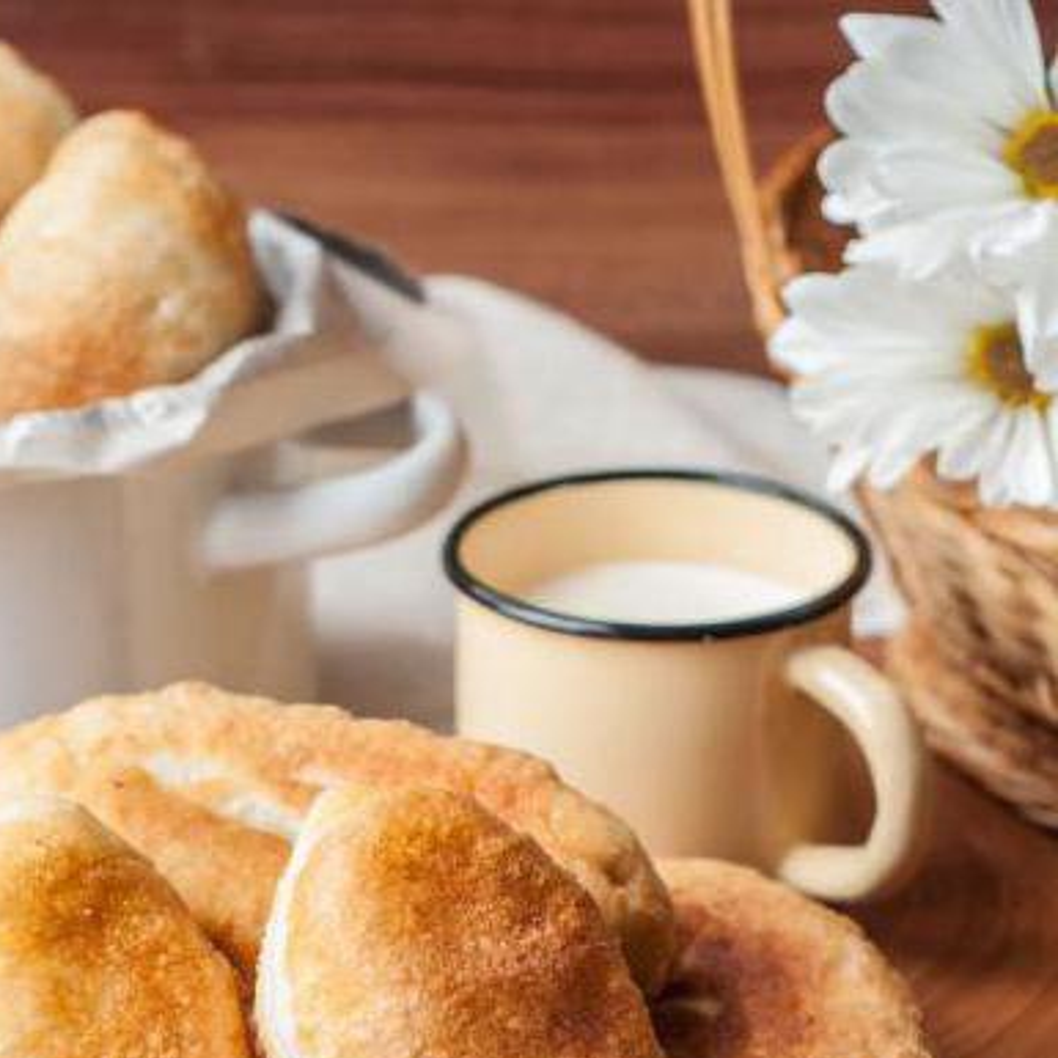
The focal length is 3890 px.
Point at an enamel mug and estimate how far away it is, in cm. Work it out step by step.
Position in the image: (693, 685)
Opposite edges: (468, 515), (919, 834)
Apparent size = √((919 − 468)² + (834 − 515)²) = 552 px
Actual size ≈ 10.9 cm
Distance from the camera = focal length × actual size ÷ apparent size = 3890 × 10.9 ÷ 552 = 76.8 cm
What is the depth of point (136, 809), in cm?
68.6
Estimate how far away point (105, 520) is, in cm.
78.5
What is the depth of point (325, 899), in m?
0.621
